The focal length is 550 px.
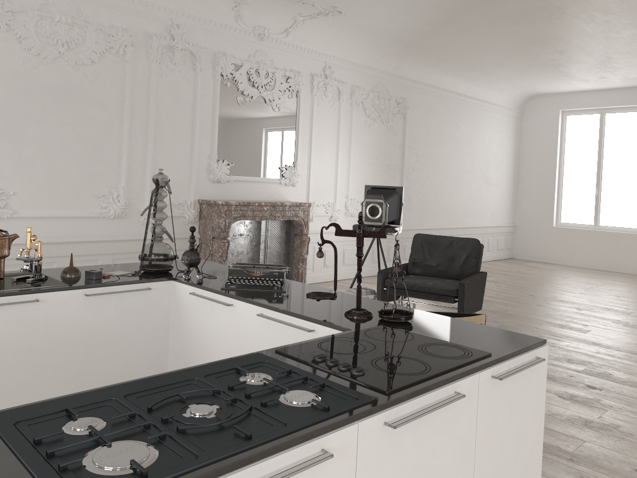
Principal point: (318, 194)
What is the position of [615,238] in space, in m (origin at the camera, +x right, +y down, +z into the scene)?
(6.20, 0.91, 11.47)

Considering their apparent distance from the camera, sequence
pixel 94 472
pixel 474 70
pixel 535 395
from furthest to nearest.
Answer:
pixel 474 70
pixel 535 395
pixel 94 472

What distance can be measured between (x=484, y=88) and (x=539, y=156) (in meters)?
2.41

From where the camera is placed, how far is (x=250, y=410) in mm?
1426

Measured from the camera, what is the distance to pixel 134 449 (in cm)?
118

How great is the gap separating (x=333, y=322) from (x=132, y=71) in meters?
4.73

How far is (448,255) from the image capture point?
6.38m

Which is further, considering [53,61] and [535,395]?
[53,61]

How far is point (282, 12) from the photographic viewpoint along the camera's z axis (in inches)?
289

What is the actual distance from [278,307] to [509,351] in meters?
1.07

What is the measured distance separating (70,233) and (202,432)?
16.5 feet

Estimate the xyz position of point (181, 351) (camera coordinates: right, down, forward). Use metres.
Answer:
(-0.80, 0.92, 3.23)

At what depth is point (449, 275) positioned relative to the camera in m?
6.31

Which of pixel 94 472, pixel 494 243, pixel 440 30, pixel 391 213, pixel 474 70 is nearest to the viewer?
pixel 94 472

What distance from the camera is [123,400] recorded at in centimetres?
144

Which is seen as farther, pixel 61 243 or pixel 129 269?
pixel 61 243

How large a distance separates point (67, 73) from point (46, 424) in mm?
5109

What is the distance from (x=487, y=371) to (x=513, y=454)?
1.46 feet

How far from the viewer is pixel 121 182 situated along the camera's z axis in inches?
241

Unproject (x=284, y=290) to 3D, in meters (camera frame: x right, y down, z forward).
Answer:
(-0.19, 0.53, 3.03)

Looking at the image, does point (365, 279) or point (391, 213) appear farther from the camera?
point (365, 279)

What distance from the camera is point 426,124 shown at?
33.6ft

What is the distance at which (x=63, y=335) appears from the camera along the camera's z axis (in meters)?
2.89
